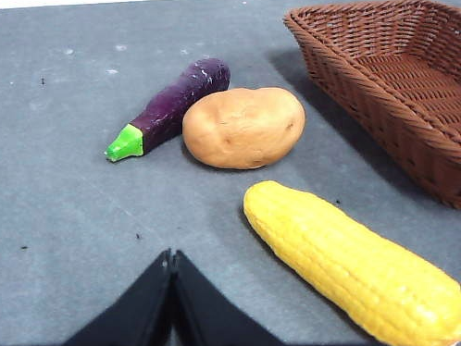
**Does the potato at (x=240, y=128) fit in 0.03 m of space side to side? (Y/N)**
N

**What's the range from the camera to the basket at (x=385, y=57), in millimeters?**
486

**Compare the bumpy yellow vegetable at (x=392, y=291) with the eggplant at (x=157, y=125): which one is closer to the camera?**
bumpy yellow vegetable

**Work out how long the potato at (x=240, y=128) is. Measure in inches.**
3.5

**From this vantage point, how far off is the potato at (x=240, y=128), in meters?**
0.300

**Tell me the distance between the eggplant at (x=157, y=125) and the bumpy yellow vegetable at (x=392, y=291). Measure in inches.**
8.3

